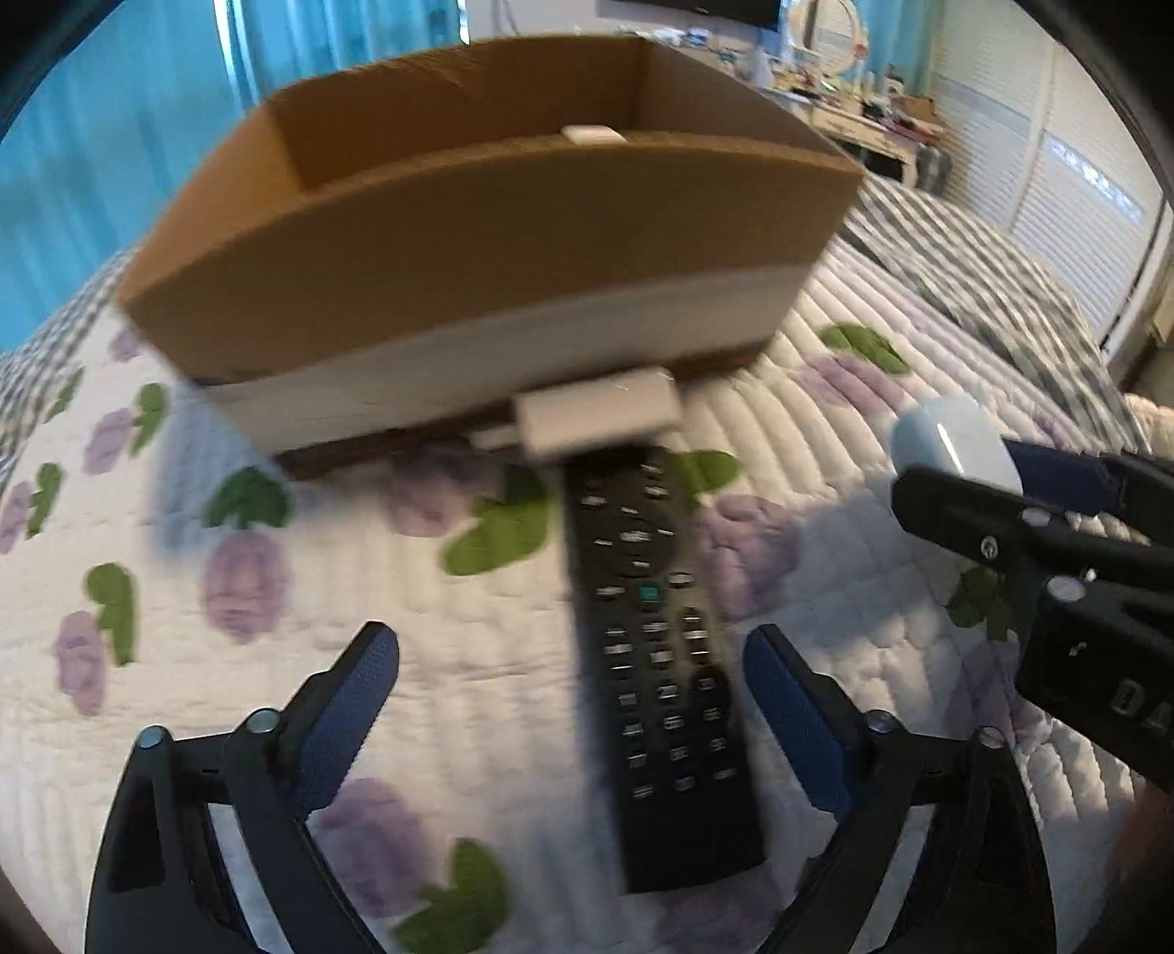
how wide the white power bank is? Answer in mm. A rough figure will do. About 22 mm, judging by the image.
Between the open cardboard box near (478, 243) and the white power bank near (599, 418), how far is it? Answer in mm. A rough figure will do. It comes to 69 mm.
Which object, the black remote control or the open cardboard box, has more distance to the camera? The farther one is the black remote control.
